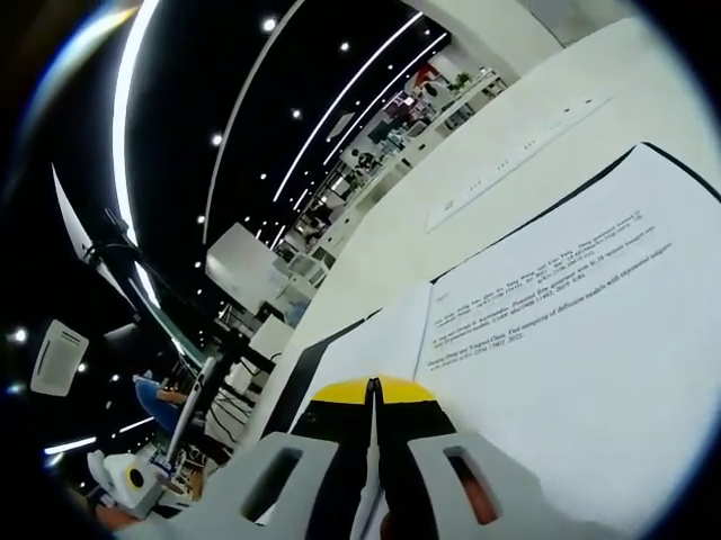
What's the spatial distance between point (340,298) and the printed lines at (541,287)? Use a full sentence. -> In the real scene, point (340,298) and the printed lines at (541,287) are separated by 0.353m, point to point.
Could you work out the distance between point (522,426) and point (227,271)? Use a full sentence. -> The segment joining point (522,426) and point (227,271) has a length of 4.864m.
Compute the depth of point (340,298) in camera coordinates. Use a full sentence. -> The distance from the camera to point (340,298) is 0.416m.
